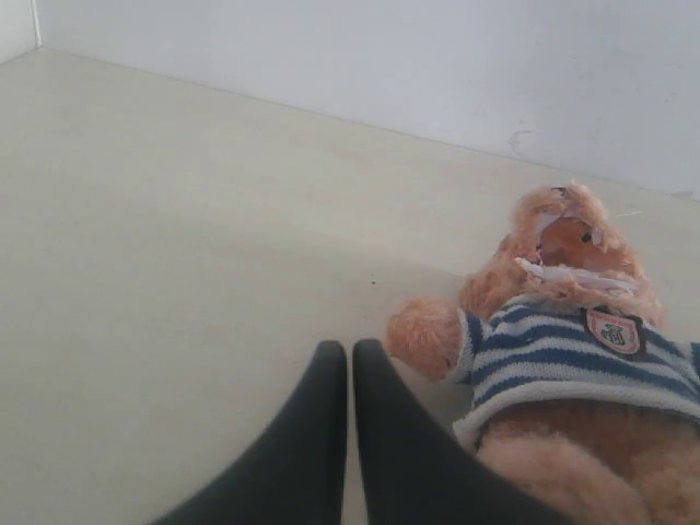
Looking at the point at (618, 209) and the point at (429, 363), what sits nearer the lens is the point at (429, 363).
Taking the point at (692, 372) as the reference, the point at (24, 144) is farther away by 0.196m.
As the crow flies, the point at (36, 413) to the point at (24, 144) is 0.298m.
The scene depth at the point at (36, 413) is 0.282m.
Seen from the camera, the point at (583, 223) lies at a depth of 0.357m.
In camera coordinates, the point at (492, 272) has a depth of 0.368m.
